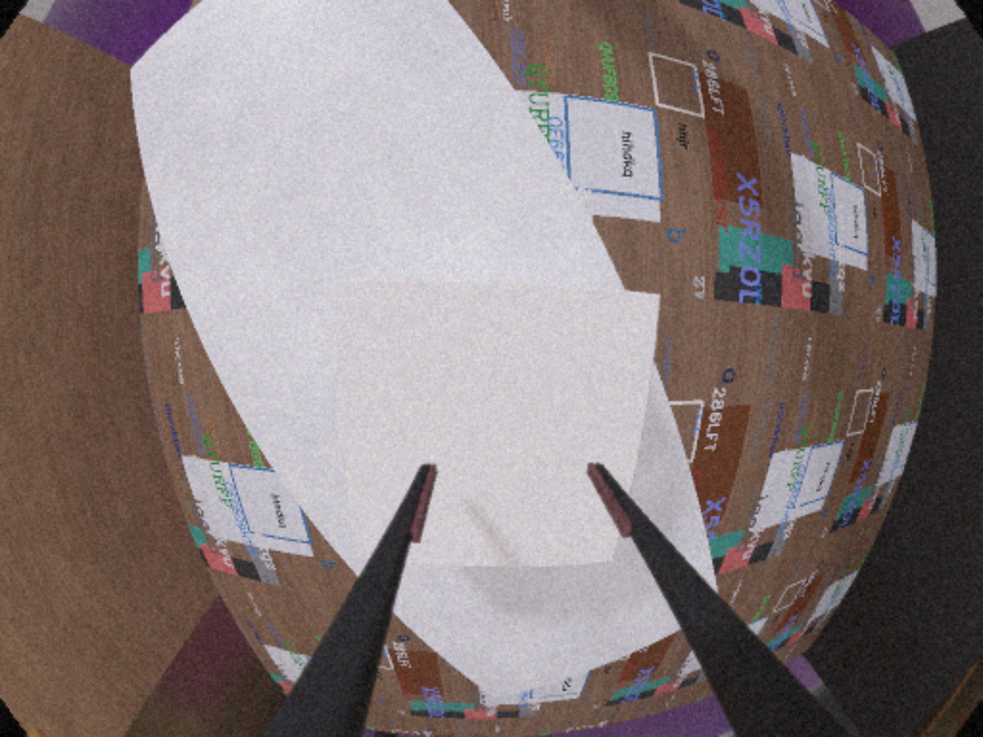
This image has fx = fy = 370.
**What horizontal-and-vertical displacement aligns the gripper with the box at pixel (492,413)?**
left 0.006 m and up 0.015 m

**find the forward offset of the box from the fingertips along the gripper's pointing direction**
0.011 m

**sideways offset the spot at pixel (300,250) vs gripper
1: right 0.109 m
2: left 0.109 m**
2

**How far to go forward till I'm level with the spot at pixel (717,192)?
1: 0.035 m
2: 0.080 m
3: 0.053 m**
2

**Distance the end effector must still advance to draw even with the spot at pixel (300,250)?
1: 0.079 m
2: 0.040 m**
1

